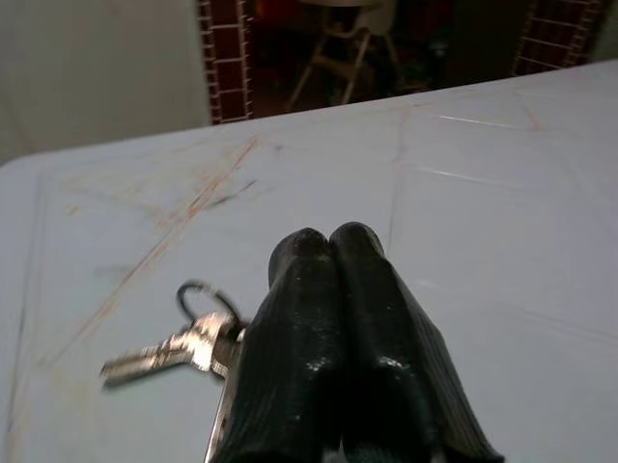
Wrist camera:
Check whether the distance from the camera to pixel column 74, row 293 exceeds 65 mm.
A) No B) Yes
B
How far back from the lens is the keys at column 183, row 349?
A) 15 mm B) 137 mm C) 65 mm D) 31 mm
B
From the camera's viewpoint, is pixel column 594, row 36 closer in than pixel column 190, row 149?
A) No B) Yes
A
